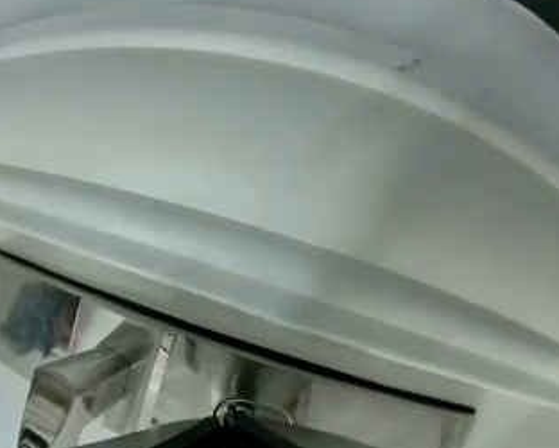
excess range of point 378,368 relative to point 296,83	23 mm
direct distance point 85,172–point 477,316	185 mm
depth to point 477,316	103 mm
